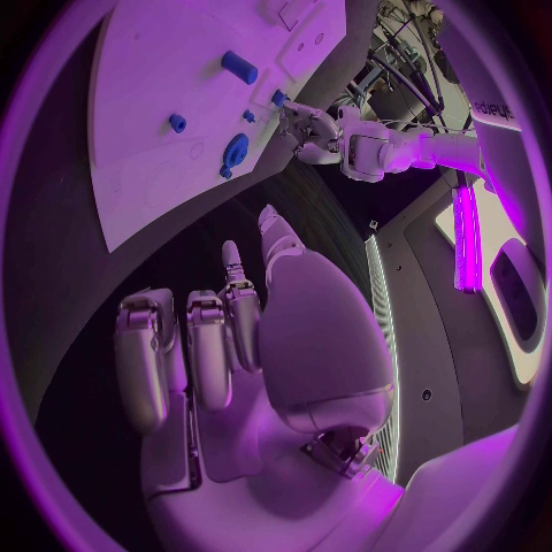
Quick check: how far is the gear located at x=236, y=153 from the spot at x=197, y=190? Reply in plain English.

The spot at x=197, y=190 lies at a distance from the gear located at x=236, y=153 of about 93 mm.

Quick check: how far is the spot at x=222, y=123 from the spot at x=182, y=191? Reply in plain English.

The spot at x=182, y=191 lies at a distance from the spot at x=222, y=123 of about 110 mm.

Quick check: how far is the spot at x=185, y=146 from the spot at x=220, y=170? Reply in plain English.

The spot at x=220, y=170 lies at a distance from the spot at x=185, y=146 of about 123 mm.

Quick check: how far is the spot at x=269, y=105 from the spot at x=183, y=151? Reply in plain English.

The spot at x=183, y=151 lies at a distance from the spot at x=269, y=105 of about 181 mm.

What's the z-distance of the spot at x=185, y=146 from the camera? Reply in plain English.

The distance from the camera to the spot at x=185, y=146 is 159 mm.

